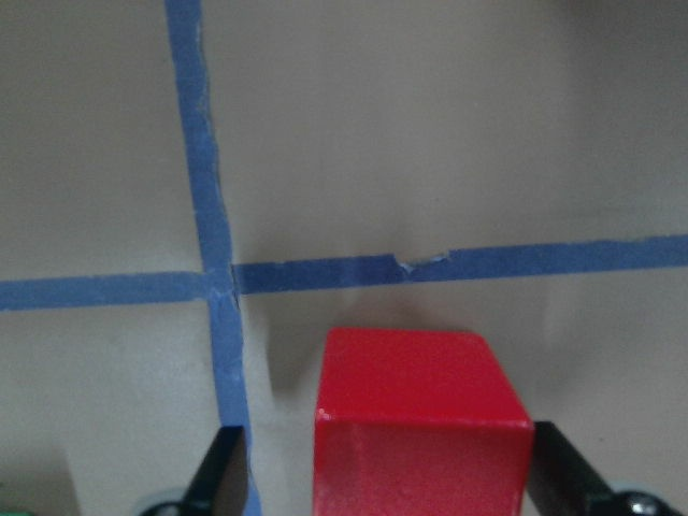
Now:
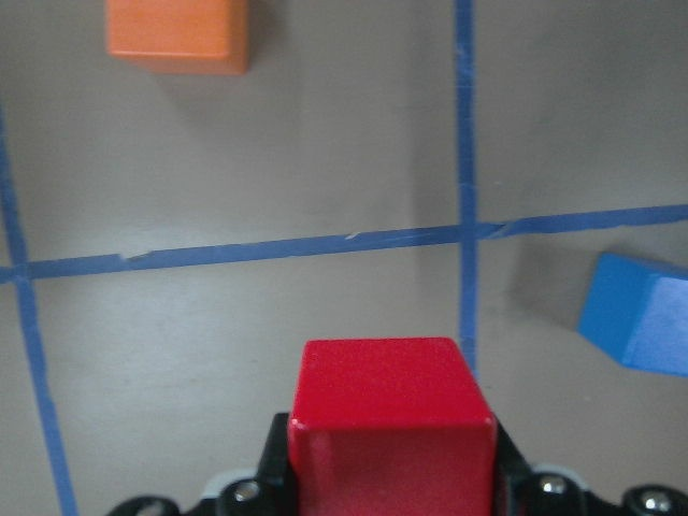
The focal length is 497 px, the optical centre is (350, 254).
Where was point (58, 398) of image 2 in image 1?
[266, 488]
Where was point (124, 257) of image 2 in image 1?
[403, 260]
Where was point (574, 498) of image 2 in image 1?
on the gripper
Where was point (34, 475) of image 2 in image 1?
out of view
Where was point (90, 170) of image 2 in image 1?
[363, 98]
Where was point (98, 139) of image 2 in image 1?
[384, 36]
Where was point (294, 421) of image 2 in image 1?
moved
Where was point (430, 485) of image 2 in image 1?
on the gripper
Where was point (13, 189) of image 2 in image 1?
[218, 133]
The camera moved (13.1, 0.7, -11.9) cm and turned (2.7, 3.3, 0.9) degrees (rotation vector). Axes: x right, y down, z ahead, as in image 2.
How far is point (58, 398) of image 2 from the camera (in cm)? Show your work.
In image 1: (266, 488)
Lens distortion: small
With the camera's turn undone = (266, 488) rotated by (-2.7, -3.3, -0.9) degrees = (238, 522)
Shift in x = 238 - 58 = 180 px
Pixels from centre = 238 - 350 = -112 px
Depth = (focal length × move right - pixels from centre × move ahead) / shift = (497 × 13.1 - (-112) × (-11.9)) / 180 = (6510.7 - 1332.8) / 180 = 5177.9 / 180 = 28.8 cm
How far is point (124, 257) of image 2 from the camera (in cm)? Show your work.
In image 1: (403, 260)
Lens distortion: small
With the camera's turn undone = (403, 260) rotated by (-2.7, -3.3, -0.9) degrees = (375, 283)
Shift in x = 375 - 124 = 251 px
Pixels from centre = 375 - 350 = 25 px
Depth = (focal length × move right - pixels from centre × move ahead) / shift = (497 × 13.1 - 25 × (-11.9)) / 251 = (6510.7 - (-297.5)) / 251 = 6808.2 / 251 = 27.1 cm
